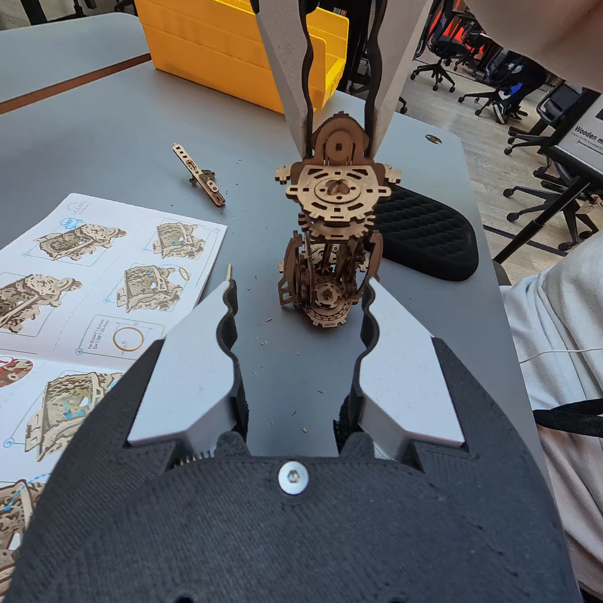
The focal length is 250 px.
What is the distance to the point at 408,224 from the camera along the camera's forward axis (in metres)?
0.29

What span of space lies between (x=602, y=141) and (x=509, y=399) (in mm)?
715

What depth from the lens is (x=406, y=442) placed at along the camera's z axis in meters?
0.06

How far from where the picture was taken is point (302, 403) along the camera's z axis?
0.17 meters

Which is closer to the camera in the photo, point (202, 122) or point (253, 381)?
point (253, 381)

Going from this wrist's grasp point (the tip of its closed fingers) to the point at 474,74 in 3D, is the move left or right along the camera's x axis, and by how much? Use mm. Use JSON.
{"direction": "right", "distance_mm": 2950}

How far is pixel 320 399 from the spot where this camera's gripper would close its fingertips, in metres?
0.09

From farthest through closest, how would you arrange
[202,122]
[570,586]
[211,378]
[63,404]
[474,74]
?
[474,74] > [202,122] > [63,404] > [211,378] > [570,586]

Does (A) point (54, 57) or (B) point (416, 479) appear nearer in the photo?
(B) point (416, 479)

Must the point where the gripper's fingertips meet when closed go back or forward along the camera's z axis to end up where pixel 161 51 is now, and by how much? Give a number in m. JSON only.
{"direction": "forward", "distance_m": 0.235}

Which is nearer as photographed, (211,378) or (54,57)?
(211,378)

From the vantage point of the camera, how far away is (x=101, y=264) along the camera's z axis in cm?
19.5

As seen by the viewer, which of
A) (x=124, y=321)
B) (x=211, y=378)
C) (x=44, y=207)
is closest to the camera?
(x=211, y=378)

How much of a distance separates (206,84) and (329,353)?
480 millimetres

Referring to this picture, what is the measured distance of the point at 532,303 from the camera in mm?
291

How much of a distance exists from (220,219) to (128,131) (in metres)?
0.18

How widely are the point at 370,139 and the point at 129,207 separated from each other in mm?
223

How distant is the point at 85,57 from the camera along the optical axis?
383 mm

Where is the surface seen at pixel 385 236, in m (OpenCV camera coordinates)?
(0.087, -0.067, 0.263)

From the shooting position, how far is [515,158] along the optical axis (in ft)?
8.73

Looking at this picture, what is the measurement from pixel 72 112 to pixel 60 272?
0.26m

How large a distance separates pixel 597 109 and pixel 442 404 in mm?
877

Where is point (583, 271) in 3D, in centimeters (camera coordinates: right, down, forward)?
(28.1, -3.0, 25.2)

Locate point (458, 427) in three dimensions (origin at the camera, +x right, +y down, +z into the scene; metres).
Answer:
(0.039, 0.031, 0.062)

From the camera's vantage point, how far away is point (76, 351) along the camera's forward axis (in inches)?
6.27

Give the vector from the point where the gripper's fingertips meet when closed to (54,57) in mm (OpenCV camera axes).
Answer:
(-354, -335, 210)

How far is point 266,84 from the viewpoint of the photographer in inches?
15.25
